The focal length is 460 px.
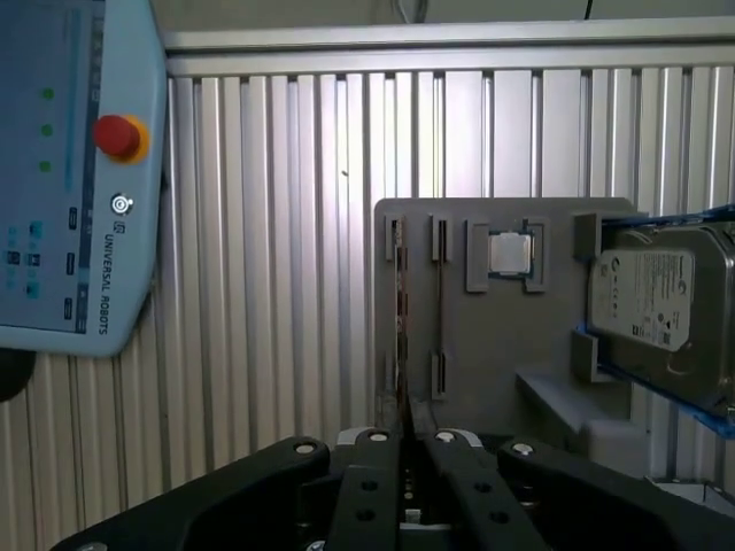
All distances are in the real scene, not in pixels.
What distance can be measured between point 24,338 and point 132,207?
0.138 meters

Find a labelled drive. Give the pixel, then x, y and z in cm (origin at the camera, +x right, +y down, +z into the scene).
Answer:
(655, 299), at (17.2, 1.1, 27.0)

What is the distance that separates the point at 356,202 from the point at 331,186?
0.024m

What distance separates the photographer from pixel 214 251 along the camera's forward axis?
378 mm

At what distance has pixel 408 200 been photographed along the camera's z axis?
363 mm

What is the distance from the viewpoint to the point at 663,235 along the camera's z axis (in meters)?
0.264

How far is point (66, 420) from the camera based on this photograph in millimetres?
394

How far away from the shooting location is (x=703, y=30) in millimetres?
348

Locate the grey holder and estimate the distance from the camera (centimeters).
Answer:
(505, 346), 36.7 centimeters

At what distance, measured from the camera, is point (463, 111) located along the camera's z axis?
0.363 metres

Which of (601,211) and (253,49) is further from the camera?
(253,49)

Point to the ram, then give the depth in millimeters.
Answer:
(401, 311), 363 millimeters

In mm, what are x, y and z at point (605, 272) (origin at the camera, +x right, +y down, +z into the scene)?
(173, -6, 328)

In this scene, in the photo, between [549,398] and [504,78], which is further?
[504,78]

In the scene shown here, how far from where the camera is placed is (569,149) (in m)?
0.361

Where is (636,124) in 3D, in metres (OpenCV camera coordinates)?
(0.214, -0.125, 0.358)

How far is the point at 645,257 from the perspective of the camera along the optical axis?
0.280m

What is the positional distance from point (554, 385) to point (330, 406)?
0.591 ft

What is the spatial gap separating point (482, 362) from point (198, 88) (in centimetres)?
32.4
